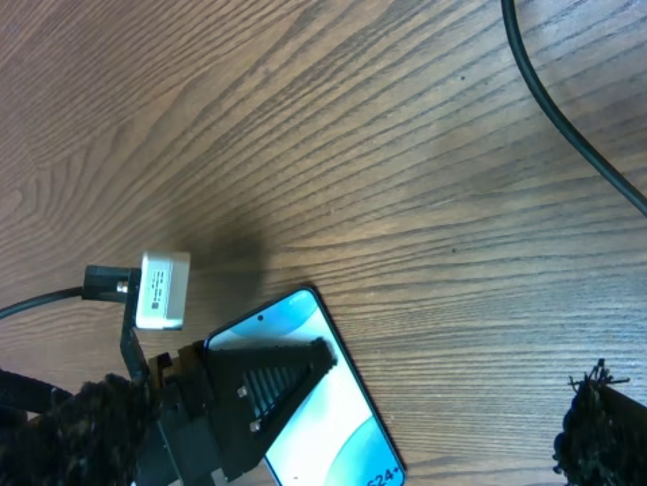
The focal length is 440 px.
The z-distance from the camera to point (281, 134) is 264 mm.
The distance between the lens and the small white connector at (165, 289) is 232 mm.
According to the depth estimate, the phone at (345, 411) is 293 mm from the camera.
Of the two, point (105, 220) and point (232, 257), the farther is point (105, 220).
